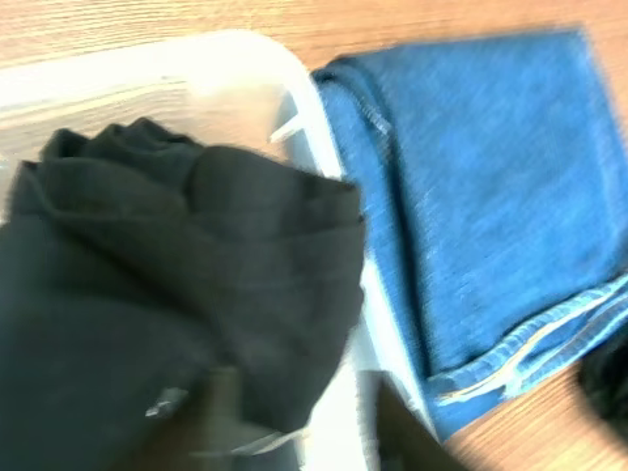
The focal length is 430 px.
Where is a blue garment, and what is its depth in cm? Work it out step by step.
Position in the image: (516, 241)
Opposite edges: (424, 43), (567, 364)
Span in the image = sqrt((567 - 424)**2 + (364 - 43)**2) = 351 px
Physical span ~ 25.7 cm
Distance = focal length * physical span / span in the image = 430 * 25.7 / 351 = 31.5 cm
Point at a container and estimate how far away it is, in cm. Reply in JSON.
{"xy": [219, 84], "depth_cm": 13.7}
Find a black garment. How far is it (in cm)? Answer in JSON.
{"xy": [178, 254], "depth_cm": 13.4}
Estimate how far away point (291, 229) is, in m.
0.14
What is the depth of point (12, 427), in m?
0.14
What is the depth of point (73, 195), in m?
0.14
